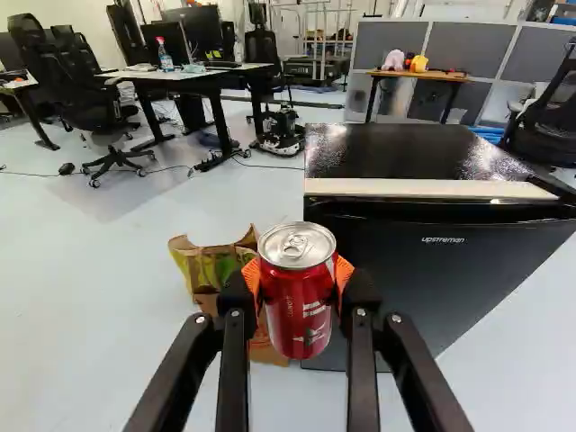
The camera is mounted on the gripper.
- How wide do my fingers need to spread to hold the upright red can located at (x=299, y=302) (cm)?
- 5 cm
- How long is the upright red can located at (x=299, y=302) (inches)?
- 4 in
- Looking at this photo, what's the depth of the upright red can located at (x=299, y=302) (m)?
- 0.14 m
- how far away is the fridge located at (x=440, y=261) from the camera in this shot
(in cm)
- 40 cm
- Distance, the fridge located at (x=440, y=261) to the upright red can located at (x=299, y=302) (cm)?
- 37 cm
